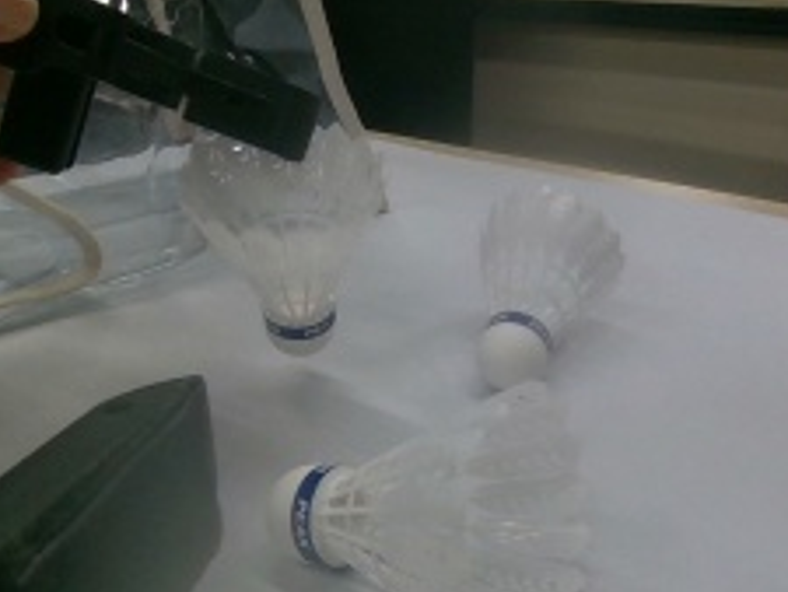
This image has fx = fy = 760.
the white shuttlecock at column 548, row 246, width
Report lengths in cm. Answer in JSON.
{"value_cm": 5.1}
